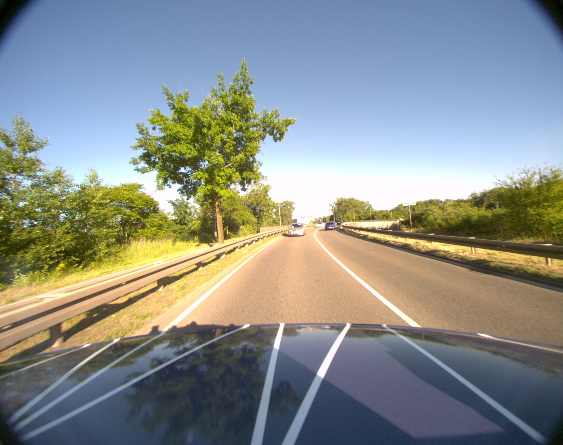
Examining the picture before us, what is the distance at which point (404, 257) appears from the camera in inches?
328

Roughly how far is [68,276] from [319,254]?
35.9 feet

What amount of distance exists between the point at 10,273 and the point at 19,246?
1001 millimetres

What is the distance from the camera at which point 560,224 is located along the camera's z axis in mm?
7427

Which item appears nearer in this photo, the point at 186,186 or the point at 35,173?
the point at 35,173

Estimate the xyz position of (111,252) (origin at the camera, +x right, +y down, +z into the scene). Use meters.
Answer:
(-9.11, 1.47, 10.53)

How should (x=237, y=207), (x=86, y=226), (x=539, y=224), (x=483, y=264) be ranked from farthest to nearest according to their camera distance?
(x=237, y=207)
(x=86, y=226)
(x=539, y=224)
(x=483, y=264)

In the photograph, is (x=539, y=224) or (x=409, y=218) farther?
(x=409, y=218)

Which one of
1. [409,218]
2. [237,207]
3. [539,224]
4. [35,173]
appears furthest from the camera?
[237,207]

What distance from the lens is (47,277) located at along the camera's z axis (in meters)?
7.56

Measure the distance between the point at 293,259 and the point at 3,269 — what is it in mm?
10121

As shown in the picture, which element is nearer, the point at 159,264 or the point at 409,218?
the point at 159,264

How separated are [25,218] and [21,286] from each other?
2427 millimetres

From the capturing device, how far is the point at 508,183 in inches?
356

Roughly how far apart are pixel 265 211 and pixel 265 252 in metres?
19.6

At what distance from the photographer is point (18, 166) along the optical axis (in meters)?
6.72

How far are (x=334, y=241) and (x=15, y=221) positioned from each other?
15464 mm

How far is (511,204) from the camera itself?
28.3 ft

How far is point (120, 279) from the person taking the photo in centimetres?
682

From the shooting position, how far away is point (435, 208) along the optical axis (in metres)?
15.3

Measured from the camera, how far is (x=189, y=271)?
16.9 ft

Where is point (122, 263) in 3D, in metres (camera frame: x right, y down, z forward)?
(-8.94, 2.15, 11.06)

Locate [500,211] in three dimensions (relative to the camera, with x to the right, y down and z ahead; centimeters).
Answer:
(1137, -71, 1033)
